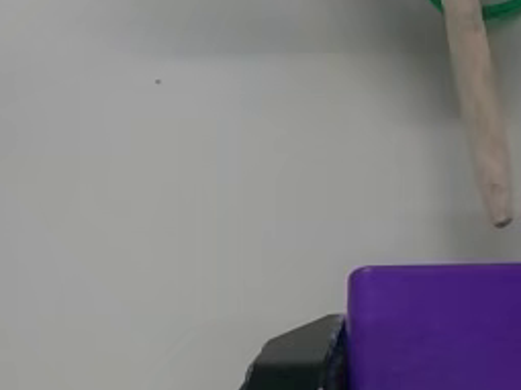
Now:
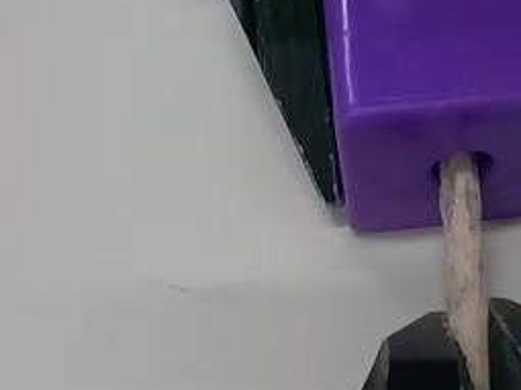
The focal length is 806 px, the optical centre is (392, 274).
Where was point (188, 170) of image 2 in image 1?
out of view
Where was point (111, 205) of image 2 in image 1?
out of view
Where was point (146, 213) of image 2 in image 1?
out of view
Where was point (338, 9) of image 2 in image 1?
moved
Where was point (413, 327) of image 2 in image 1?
on the gripper
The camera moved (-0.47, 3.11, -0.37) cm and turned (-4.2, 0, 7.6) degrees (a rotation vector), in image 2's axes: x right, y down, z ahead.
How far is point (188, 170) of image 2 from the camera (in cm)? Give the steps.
In image 1: out of view, so can't triangulate
Estimated depth ≈ 11.1 cm
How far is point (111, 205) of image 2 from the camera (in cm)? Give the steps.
In image 1: out of view, so can't triangulate
Estimated depth ≈ 11.0 cm
